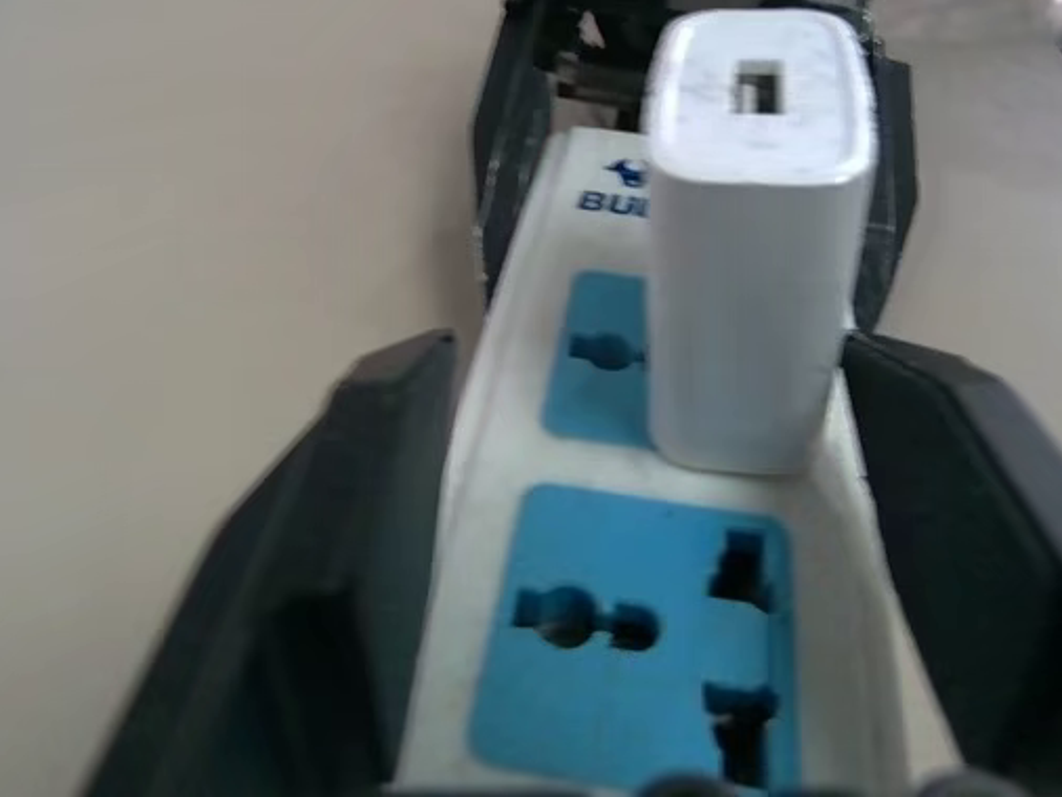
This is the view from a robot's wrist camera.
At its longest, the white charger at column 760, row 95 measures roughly 6.0 cm.
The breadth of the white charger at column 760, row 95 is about 2.2 cm.
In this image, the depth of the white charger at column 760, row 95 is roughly 9.8 cm.
